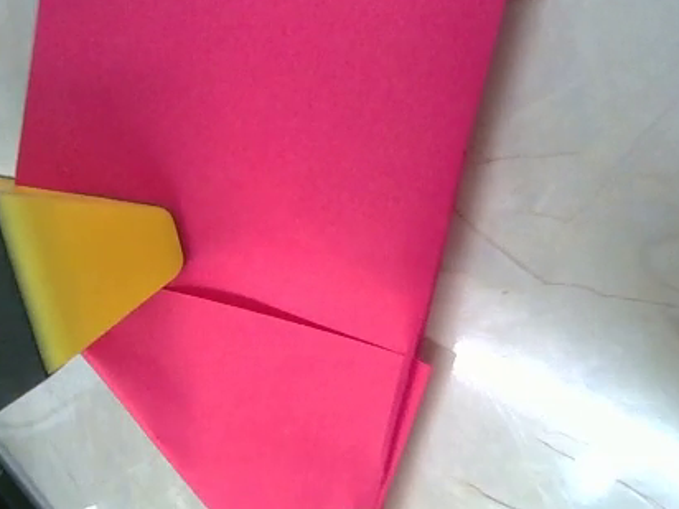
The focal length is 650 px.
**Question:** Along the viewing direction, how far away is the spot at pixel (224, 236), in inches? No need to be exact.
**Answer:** The camera is 6 in from the spot at pixel (224, 236).

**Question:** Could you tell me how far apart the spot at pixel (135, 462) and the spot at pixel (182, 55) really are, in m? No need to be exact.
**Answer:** Close to 0.17 m.

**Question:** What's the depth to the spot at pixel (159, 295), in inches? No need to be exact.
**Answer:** Its depth is about 6 in.

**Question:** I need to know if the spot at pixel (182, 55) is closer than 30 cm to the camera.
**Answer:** yes

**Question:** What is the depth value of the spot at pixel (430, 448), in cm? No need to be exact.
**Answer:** Approximately 15 cm.

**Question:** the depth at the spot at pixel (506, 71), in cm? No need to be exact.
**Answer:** Around 12 cm.

